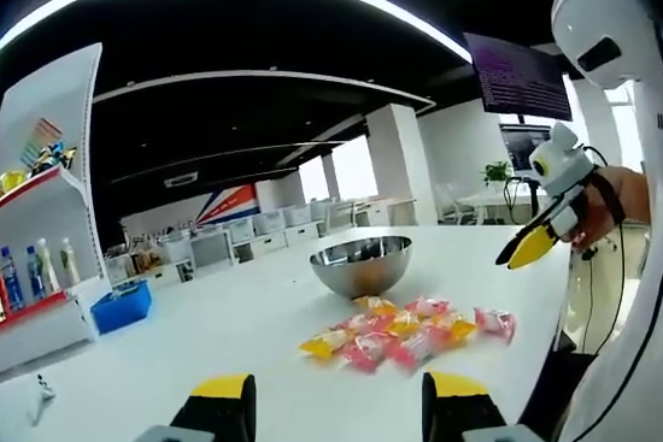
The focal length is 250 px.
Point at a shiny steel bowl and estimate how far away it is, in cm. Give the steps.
Pixel: (361, 267)
Endpoints: (317, 274), (408, 260)
Size in the image = sqrt((408 - 317)^2 + (274 - 260)^2) = 92 px
True size: about 16.1 cm
Distance from the camera = focal length * true size / size in the image = 250 * 16.1 / 92 = 43.8 cm
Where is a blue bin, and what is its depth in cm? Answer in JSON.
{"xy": [125, 305], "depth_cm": 55.4}
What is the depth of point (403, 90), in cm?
358.3
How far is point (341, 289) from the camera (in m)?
0.43
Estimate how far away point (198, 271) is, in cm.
217.9
